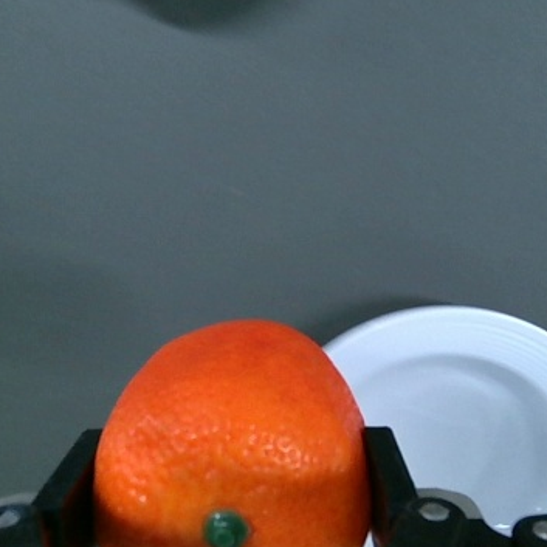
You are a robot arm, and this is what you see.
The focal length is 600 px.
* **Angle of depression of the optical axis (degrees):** 75
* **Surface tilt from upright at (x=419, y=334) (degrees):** 78
